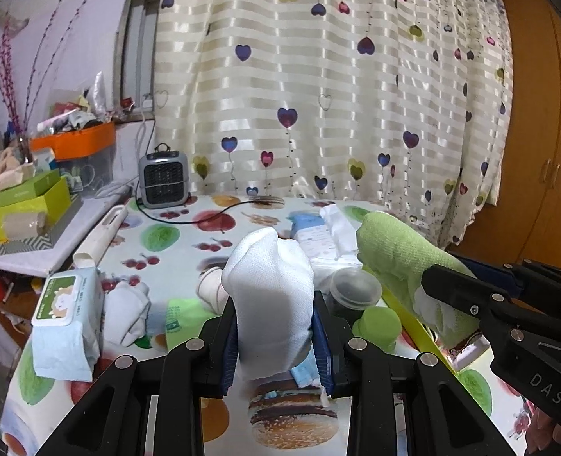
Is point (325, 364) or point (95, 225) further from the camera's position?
point (95, 225)

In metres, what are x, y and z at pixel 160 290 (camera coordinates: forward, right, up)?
(0.317, -0.178, -0.092)

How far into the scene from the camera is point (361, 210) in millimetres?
634

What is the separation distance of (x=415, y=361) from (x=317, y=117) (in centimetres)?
70.5

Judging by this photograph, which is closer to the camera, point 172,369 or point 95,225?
point 172,369

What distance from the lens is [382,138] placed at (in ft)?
2.279

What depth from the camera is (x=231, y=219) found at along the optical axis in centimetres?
52.4

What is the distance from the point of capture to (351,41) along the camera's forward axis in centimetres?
55.1

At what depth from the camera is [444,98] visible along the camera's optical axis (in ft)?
2.134

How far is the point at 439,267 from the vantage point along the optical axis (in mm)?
109

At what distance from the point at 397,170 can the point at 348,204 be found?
320mm

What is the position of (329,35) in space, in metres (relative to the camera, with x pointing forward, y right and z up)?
(0.523, 0.147, 0.558)

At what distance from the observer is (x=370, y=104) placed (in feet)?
2.127

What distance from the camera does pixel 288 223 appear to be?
1.741 feet

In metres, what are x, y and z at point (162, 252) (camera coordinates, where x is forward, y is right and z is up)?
(0.394, -0.211, -0.042)

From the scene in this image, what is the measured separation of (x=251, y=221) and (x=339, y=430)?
16.84 inches

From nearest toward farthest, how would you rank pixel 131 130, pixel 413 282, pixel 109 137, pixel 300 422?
pixel 413 282, pixel 300 422, pixel 109 137, pixel 131 130

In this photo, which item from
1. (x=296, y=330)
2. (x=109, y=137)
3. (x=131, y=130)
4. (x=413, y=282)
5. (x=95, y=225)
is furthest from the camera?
(x=131, y=130)

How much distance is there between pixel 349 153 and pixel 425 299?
2.351 feet

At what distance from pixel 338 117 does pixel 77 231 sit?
2.559ft

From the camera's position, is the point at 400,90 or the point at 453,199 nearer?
the point at 400,90

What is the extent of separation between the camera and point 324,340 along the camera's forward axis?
0.265 feet

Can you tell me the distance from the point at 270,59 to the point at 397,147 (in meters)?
0.522
